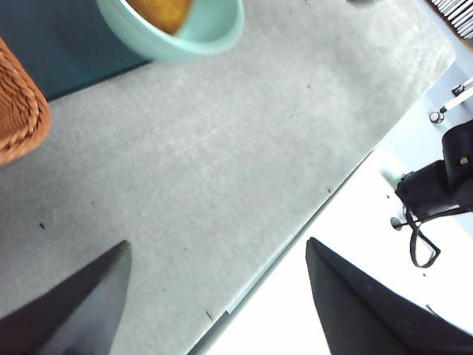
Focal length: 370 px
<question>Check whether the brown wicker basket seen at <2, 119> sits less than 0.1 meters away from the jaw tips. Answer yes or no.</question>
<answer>No</answer>
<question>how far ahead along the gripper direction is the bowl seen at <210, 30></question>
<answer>0.267 meters</answer>
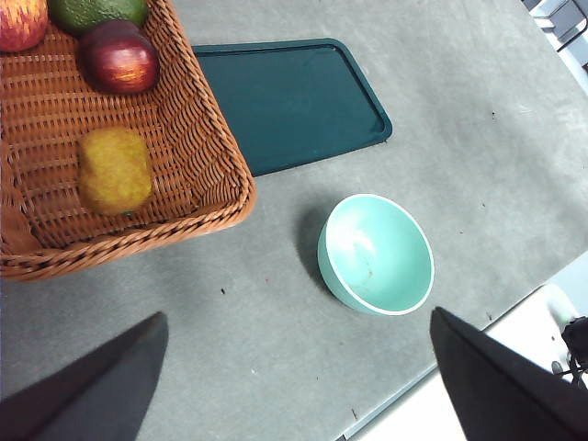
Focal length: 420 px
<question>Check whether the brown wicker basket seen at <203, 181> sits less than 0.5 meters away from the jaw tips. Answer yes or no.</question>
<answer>Yes</answer>
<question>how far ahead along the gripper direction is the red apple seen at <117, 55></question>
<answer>0.265 meters</answer>
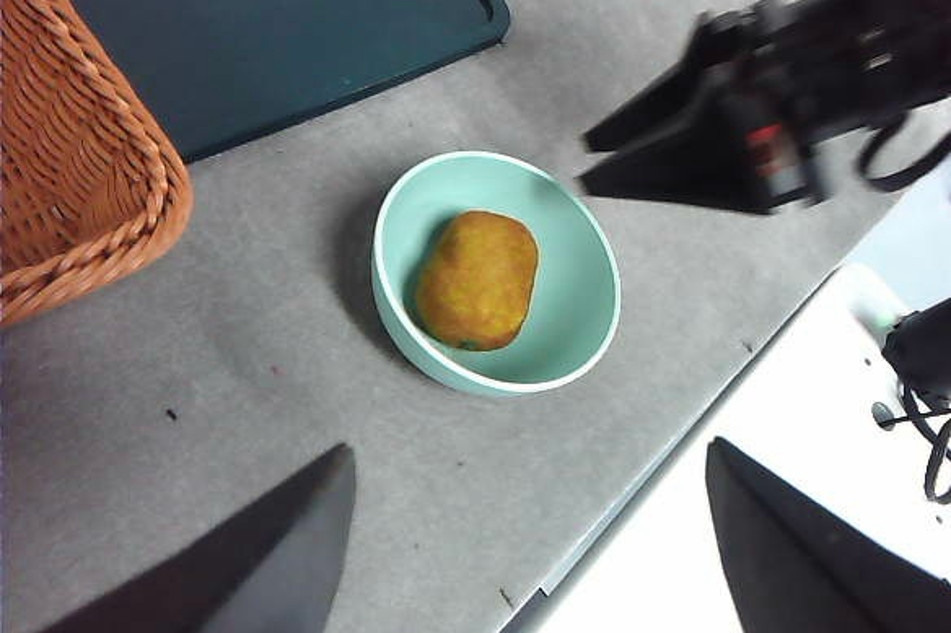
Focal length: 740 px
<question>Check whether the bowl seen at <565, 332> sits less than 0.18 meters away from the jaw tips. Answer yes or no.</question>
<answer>No</answer>
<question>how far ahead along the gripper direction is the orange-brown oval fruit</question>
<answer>0.212 meters</answer>
